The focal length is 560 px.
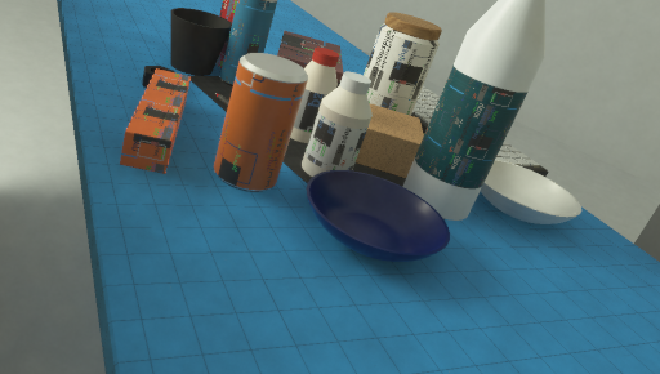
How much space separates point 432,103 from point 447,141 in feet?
1.19

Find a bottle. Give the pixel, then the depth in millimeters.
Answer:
(487,84), 550 millimeters

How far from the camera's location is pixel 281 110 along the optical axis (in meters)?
0.50

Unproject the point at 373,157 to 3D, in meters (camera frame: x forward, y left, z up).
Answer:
(0.668, -0.050, 0.036)

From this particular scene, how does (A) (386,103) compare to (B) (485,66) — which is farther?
(A) (386,103)

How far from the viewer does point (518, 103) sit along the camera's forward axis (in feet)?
1.86

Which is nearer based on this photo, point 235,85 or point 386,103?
point 235,85

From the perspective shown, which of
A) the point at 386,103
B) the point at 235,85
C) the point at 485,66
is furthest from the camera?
the point at 386,103

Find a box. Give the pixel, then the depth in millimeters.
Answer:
(156,123), 522 millimeters

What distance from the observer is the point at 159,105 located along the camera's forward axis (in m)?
0.56

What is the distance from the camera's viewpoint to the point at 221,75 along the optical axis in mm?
777

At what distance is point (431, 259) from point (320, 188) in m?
0.12

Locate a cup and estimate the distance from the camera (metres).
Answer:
(196, 40), 0.736 metres

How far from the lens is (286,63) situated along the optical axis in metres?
0.52

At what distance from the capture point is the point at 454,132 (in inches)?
22.76

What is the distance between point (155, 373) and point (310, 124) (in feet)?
1.30

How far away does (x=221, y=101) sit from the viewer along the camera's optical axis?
2.332ft

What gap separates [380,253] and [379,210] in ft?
0.35

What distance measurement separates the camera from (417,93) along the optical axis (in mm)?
774

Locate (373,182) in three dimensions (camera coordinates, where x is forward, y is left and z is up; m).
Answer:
(0.581, -0.043, 0.006)
